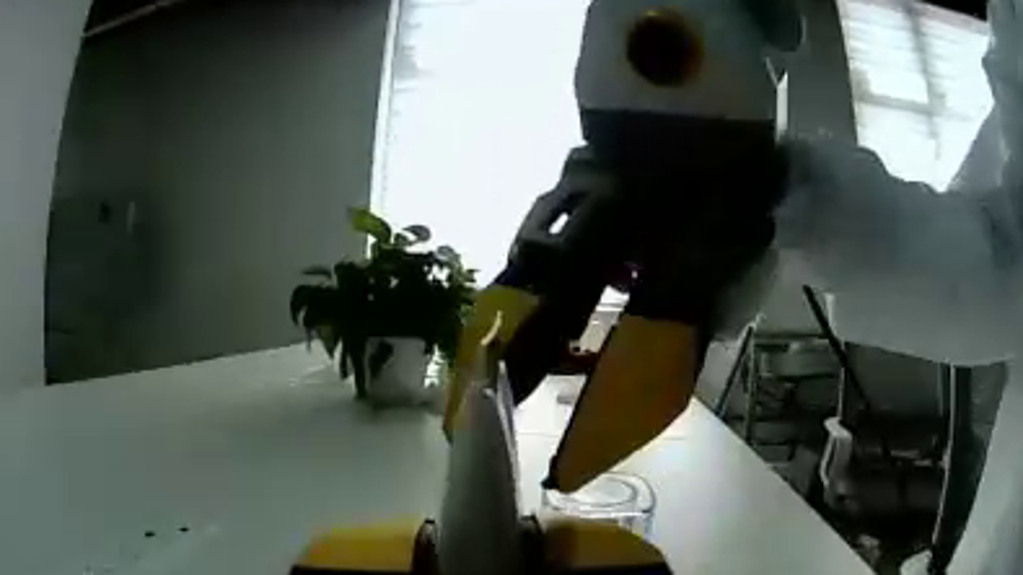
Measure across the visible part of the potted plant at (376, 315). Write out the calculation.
Actual size ~ 28.5 cm
Opposite edges: (337, 367), (429, 245)
Size in pixels = sqrt((429 - 337)**2 + (367 - 245)**2) = 153 px
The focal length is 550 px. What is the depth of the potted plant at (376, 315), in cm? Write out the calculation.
Distance from the camera = focal length * actual size / size in pixels = 550 * 28.5 / 153 = 102.5 cm
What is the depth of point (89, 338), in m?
2.70
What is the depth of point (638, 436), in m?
0.14
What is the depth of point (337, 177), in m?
2.60
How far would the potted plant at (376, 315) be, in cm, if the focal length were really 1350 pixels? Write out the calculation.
Distance from the camera = focal length * actual size / size in pixels = 1350 * 28.5 / 153 = 251.5 cm
